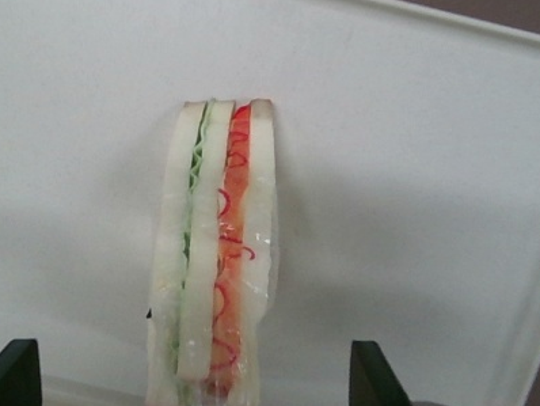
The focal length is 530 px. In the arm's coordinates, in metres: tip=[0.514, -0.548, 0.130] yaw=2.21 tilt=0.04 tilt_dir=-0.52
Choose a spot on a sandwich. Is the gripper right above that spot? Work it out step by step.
Sandwich: pixel (215, 254)
Spot straight below the gripper: (212, 284)
Offset right in the picture ≈ 0.000 m
Offset up in the picture ≈ 0.009 m
Picture right, in the arm's axes = (cos(yaw), sin(yaw)) = (cos(2.21), sin(2.21)) = (-0.597, 0.803)
Picture up, in the arm's axes = (-sin(yaw), cos(yaw)) = (-0.803, -0.597)
Move = offset right × picture right + offset up × picture up = 0.000 × (-0.597, 0.803) + 0.009 × (-0.803, -0.597) = (-0.007, -0.005) m
New position = tip + move = (0.514, -0.548) + (-0.007, -0.005) = (0.507, -0.553) m
Distance to move = √((-0.007)² + (-0.005)²) = 0.009 m
Lined up (within 0.02 m)? 0.009 < 0.02, so yes
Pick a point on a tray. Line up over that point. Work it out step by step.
Tray: pixel (4, 118)
Spot straight below the gripper: (212, 284)
Offset right in the picture ≈ -0.116 m
Offset up in the picture ≈ 0.064 m
Picture right, in the arm's axes = (cos(yaw), sin(yaw)) = (cos(2.21), sin(2.21)) = (-0.597, 0.803)
Picture up, in the arm's axes = (-sin(yaw), cos(yaw)) = (-0.803, -0.597)
Move = offset right × picture right + offset up × picture up = -0.116 × (-0.597, 0.803) + 0.064 × (-0.803, -0.597) = (0.018, -0.131) m
New position = tip + move = (0.514, -0.548) + (0.018, -0.131) = (0.532, -0.679) m
Distance to move = √(0.018² + (-0.131)²) = 0.132 m
Already lined up (within 0.02 m)? 0.132 ≥ 0.02, so no
